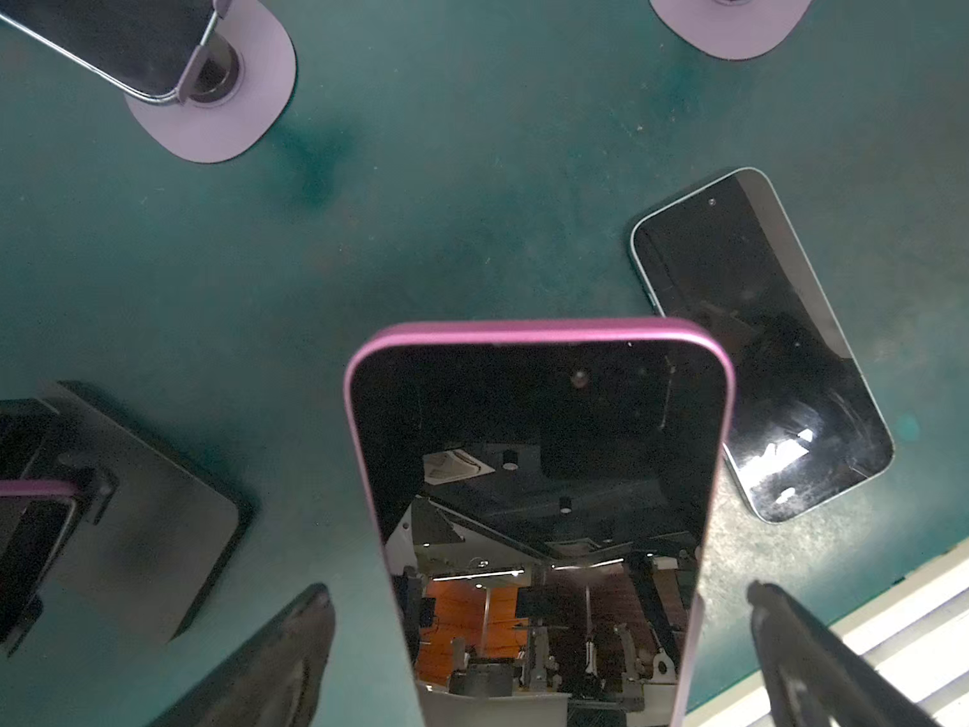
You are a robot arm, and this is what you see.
I can touch the phone located at <723, 267> with my fingertips by moving 89 mm right, 37 mm up and 138 mm forward.
